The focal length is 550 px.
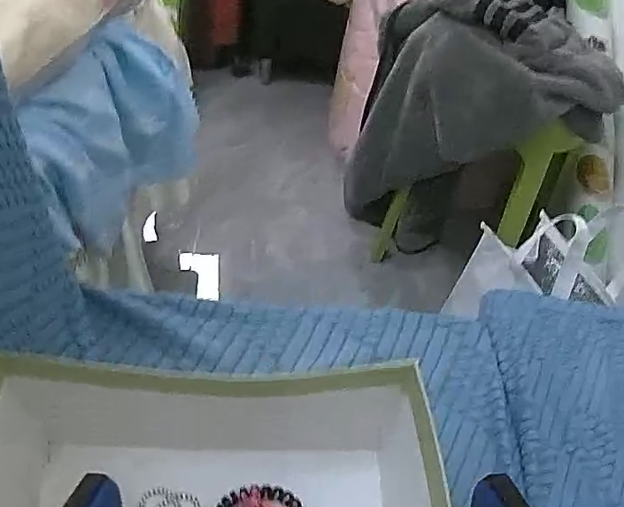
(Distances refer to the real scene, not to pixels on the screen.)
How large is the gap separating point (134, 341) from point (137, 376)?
0.148m

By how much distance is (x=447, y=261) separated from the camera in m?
1.138

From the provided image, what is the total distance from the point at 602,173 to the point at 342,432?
83.6 centimetres

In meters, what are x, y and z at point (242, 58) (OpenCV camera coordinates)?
(-0.217, -0.631, 1.667)

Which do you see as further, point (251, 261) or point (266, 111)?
point (266, 111)

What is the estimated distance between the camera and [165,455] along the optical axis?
342mm

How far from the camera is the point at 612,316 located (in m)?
0.506

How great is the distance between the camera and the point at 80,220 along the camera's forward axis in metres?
0.479

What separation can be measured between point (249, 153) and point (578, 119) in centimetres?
84.0

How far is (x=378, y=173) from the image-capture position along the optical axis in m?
1.009

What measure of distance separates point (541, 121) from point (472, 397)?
0.487m

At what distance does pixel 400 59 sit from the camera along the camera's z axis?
2.943 feet

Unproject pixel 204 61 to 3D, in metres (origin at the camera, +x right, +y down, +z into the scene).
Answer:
(-0.337, -0.631, 1.671)

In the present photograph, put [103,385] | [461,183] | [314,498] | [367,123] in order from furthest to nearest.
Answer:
[461,183]
[367,123]
[314,498]
[103,385]

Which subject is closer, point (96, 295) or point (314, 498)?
point (314, 498)

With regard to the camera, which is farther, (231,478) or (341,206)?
(341,206)

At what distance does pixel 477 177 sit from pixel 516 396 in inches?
33.33

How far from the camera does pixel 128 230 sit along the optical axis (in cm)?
68.5

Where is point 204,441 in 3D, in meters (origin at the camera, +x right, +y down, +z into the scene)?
(-0.070, 0.120, 0.333)

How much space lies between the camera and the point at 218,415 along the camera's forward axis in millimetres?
305

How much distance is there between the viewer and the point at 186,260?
108.2cm

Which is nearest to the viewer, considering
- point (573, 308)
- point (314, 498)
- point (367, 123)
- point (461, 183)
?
point (314, 498)

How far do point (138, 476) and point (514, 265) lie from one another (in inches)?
22.89
